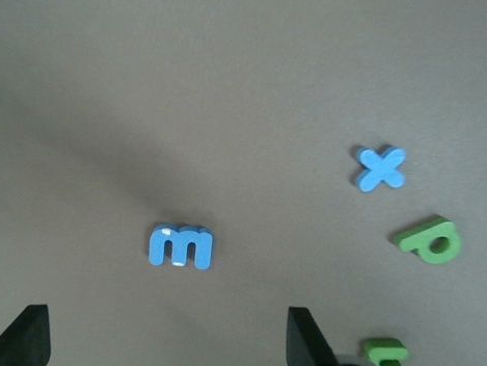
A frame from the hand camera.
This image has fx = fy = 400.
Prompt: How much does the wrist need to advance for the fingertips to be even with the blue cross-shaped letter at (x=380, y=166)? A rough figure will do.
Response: 0.06 metres

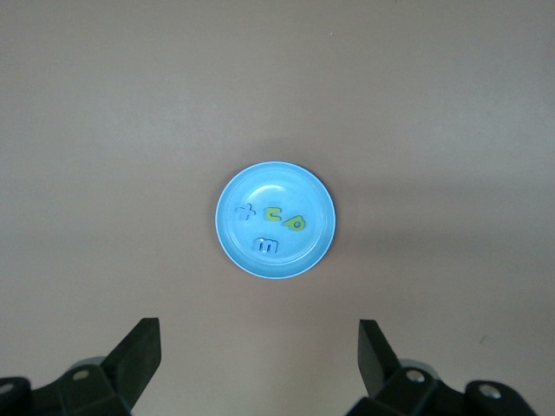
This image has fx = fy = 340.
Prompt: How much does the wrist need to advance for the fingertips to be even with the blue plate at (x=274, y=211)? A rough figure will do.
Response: 0.42 metres

